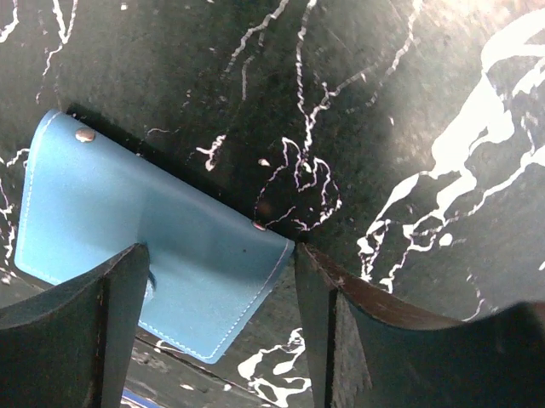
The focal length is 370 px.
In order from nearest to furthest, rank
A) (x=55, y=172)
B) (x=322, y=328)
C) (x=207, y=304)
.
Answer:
(x=322, y=328)
(x=55, y=172)
(x=207, y=304)

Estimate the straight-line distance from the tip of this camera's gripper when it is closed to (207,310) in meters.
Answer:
0.027

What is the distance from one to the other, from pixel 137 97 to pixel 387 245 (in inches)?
4.25

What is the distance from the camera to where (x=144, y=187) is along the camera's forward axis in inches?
5.09

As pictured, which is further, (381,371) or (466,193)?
(466,193)

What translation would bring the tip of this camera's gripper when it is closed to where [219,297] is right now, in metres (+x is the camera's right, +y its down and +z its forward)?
(0.000, 0.019, 0.002)

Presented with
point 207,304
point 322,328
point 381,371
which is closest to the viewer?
point 381,371

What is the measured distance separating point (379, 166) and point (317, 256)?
3.7 cm

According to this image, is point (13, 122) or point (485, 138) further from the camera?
point (13, 122)

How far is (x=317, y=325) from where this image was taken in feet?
0.358

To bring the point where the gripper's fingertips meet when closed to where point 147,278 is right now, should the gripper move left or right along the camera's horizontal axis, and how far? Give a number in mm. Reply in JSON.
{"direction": "left", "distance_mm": 27}

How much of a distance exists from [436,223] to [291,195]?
0.172ft

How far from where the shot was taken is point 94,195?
0.132 meters

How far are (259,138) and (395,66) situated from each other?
0.156 ft

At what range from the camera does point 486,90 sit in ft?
0.367

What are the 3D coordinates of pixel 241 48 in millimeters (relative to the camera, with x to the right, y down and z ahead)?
(-10, -48, 115)

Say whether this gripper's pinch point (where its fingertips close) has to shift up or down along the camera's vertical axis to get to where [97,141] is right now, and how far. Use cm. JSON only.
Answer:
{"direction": "up", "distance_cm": 4.1}

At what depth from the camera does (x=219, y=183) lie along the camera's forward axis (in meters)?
0.142

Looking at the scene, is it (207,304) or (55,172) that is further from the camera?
(207,304)

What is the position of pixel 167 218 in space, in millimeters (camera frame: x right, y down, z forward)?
(-39, 6, 134)

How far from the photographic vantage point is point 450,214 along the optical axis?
0.444 ft

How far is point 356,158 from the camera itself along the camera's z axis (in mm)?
129

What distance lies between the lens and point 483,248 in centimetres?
14.1

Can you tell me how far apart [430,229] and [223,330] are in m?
0.093

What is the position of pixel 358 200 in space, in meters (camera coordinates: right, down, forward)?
(0.031, -0.001, 0.137)

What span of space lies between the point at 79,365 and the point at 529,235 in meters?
0.145

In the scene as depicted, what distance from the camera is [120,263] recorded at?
112 millimetres
